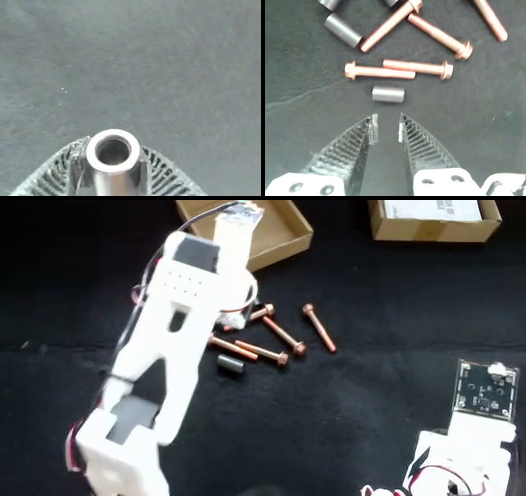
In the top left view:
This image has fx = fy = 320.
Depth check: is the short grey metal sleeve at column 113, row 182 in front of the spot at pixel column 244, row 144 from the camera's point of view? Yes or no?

yes

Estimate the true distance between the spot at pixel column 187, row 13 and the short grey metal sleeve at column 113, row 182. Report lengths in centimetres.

Approximately 24.3 centimetres.

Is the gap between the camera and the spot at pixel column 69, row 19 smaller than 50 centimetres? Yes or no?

yes

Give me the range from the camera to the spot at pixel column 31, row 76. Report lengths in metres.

The depth is 0.258 metres.

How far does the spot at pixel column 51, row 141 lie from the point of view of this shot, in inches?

Looks like 9.9 inches.

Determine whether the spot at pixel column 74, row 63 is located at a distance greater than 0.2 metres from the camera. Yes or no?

yes

